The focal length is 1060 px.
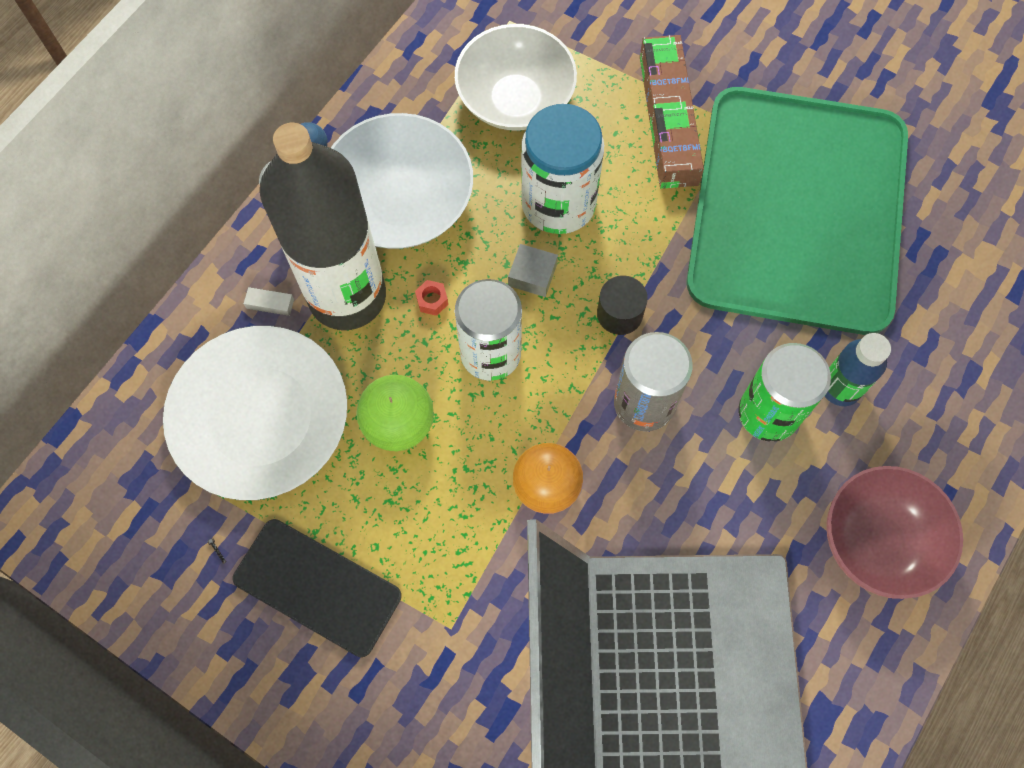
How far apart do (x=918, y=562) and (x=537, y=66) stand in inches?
27.73

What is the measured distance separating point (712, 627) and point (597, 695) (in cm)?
13.1

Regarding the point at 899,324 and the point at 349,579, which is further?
the point at 899,324

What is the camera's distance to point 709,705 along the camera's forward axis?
40.04 inches

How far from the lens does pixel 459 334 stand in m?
1.064

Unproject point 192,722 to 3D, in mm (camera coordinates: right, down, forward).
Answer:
(-348, 368, 1155)

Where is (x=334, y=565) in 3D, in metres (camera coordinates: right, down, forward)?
(-0.179, 0.183, 1.068)

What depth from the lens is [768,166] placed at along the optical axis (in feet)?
4.032

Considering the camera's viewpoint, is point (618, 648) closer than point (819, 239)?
Yes

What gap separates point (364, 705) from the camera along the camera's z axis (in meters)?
1.030

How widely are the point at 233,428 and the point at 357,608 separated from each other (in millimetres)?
235

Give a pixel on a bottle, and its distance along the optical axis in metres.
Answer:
(323, 229), 0.951 metres

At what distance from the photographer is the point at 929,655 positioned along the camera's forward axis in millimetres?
1045

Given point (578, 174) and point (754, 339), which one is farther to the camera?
point (754, 339)

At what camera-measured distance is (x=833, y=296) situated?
1173 millimetres

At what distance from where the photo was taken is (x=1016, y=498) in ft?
3.603

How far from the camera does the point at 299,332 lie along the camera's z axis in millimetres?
1163

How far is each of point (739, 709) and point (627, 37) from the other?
789 mm
